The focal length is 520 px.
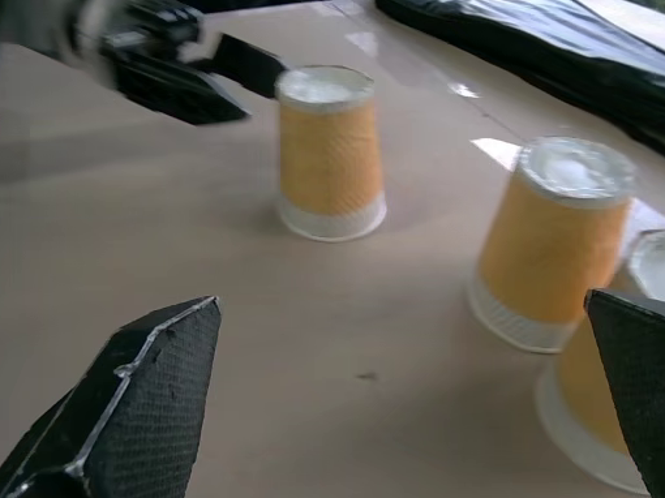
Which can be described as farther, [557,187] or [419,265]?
[419,265]

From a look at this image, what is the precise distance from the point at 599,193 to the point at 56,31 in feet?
0.987

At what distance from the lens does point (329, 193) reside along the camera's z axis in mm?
289

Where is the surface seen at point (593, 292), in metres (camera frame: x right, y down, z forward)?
(0.051, 0.008, 0.096)

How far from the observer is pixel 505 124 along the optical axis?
41.6cm

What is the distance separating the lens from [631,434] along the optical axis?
0.082 metres

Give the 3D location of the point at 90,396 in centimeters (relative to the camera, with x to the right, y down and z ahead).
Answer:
(-2.9, 1.8, 6.4)

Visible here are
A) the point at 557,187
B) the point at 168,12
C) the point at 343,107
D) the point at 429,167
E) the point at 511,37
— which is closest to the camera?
the point at 557,187

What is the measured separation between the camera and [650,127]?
1.273ft

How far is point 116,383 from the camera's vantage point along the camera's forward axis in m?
0.065

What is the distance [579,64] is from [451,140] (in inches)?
5.42

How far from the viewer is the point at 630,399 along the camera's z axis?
3.25 inches

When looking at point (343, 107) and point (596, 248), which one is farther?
point (343, 107)

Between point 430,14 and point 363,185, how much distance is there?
1.156 ft

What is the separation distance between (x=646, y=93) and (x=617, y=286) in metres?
0.284

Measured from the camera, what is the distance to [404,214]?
33.1 cm

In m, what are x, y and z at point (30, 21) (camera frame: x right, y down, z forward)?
(-0.174, -0.132, 0.303)

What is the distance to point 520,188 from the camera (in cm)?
21.7

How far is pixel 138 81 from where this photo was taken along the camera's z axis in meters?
0.300

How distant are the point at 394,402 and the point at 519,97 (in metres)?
0.337

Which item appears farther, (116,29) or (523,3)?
(523,3)

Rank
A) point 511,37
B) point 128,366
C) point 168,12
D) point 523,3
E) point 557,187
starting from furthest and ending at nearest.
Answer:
point 523,3 > point 511,37 > point 168,12 > point 557,187 > point 128,366

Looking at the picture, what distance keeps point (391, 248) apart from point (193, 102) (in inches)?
5.65
